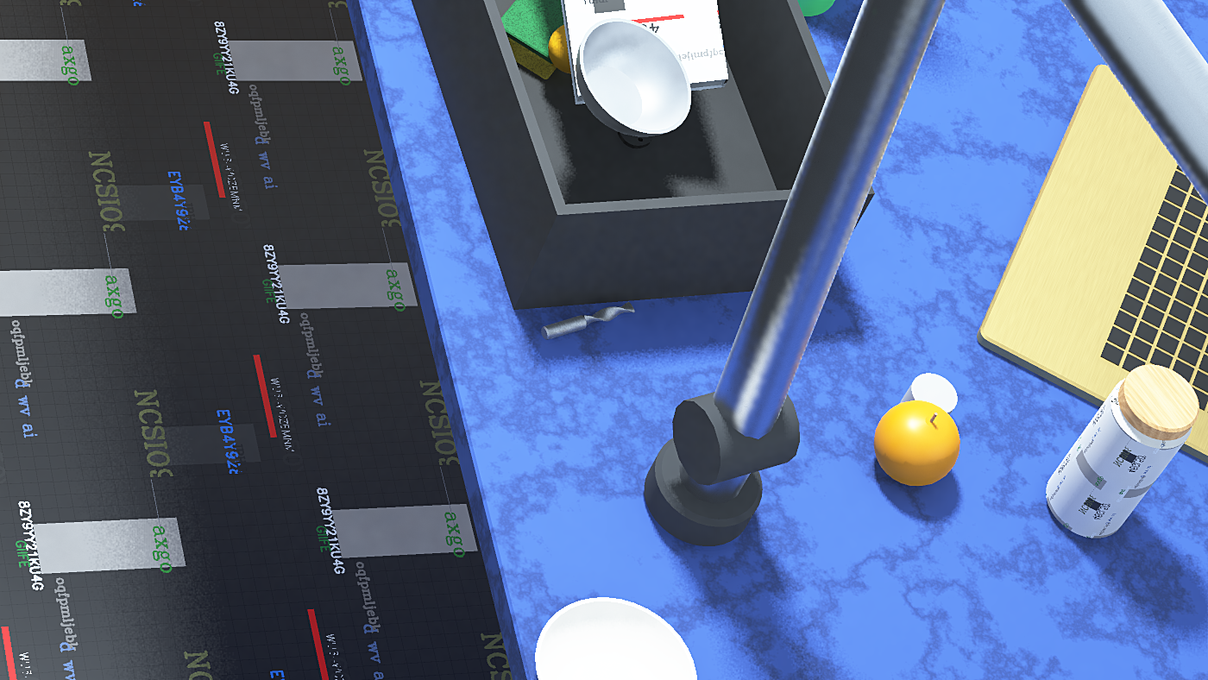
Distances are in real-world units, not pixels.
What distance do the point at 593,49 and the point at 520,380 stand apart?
0.267 metres

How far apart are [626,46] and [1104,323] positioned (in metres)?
0.447

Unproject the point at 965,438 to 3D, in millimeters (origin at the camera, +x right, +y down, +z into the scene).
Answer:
(277, 76, 2702)

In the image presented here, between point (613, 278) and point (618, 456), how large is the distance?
0.470 ft

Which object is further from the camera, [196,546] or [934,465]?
[196,546]

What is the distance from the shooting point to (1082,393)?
9.039 feet

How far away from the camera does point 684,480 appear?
2.552m

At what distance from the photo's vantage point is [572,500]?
8.405ft

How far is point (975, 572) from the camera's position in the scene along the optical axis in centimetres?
263.1

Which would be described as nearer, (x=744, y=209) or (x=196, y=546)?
(x=744, y=209)

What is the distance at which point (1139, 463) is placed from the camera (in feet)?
8.511

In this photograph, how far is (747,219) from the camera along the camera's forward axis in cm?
263.6

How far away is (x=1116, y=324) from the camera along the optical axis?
2.798 meters

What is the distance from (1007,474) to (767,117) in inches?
13.63

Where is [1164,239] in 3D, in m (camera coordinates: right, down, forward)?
(0.456, -0.082, 2.868)

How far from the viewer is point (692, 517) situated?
2543 millimetres
